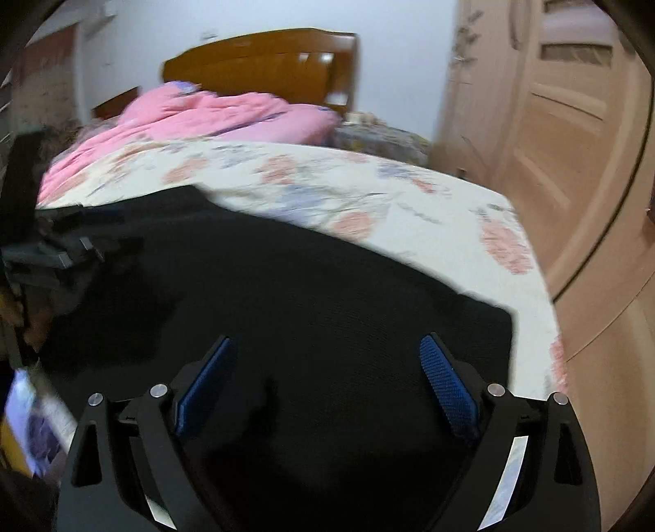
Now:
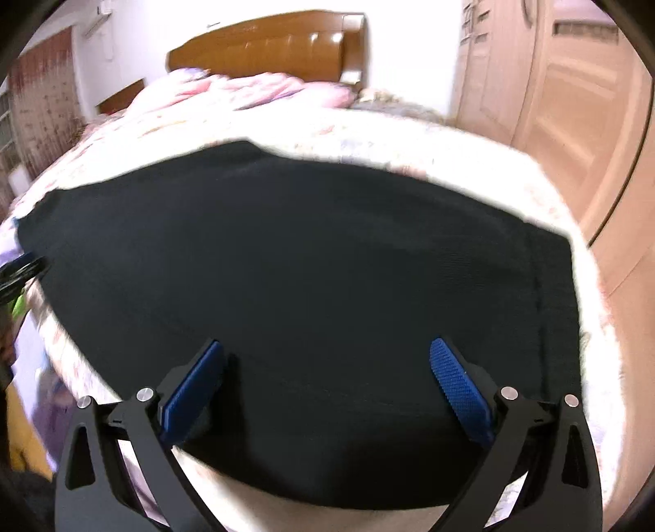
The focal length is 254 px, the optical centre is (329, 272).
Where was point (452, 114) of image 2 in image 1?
[437, 140]
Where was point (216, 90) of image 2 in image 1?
[202, 107]
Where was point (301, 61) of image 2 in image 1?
[289, 82]
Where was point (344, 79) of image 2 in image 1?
[330, 101]
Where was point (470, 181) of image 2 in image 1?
[420, 236]
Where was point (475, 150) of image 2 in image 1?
[437, 194]
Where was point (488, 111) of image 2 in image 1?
[468, 141]
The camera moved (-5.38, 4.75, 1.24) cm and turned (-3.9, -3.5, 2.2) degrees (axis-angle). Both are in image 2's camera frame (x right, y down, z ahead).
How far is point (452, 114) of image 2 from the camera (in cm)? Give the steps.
Same point in image 1: (437, 140)
Lens distortion: too large to triangulate
Estimated depth: about 120.1 cm
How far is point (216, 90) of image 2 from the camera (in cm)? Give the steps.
Same point in image 1: (202, 107)
Lens distortion: too large to triangulate
Estimated depth: about 108.4 cm
